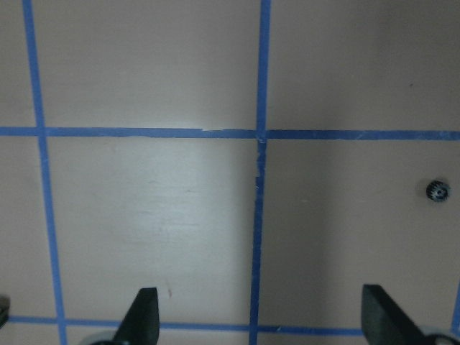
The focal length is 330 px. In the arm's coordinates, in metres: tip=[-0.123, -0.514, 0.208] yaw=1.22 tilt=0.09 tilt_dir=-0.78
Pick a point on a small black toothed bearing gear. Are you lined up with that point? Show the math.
Small black toothed bearing gear: at (438, 190)
Spot straight below the gripper: (251, 188)
Offset right in the image ≈ 0.201 m
Offset up in the image ≈ -0.004 m
Image right, in the arm's axes = (cos(yaw), sin(yaw)) = (cos(1.22), sin(1.22)) = (0.344, 0.939)
Image up, in the arm's axes = (-sin(yaw), cos(yaw)) = (-0.939, 0.344)
Move = offset right · image right + offset up · image up = 0.201 · (0.344, 0.939) + (-0.004) · (-0.939, 0.344) = (0.073, 0.187) m
Goal = tip + move = (-0.123, -0.514) + (0.073, 0.187) = (-0.050, -0.327) m
Distance to move = √(0.073² + 0.187²) = 0.201 m
Lined up (within 0.02 m)? 0.201 ≥ 0.02, so no
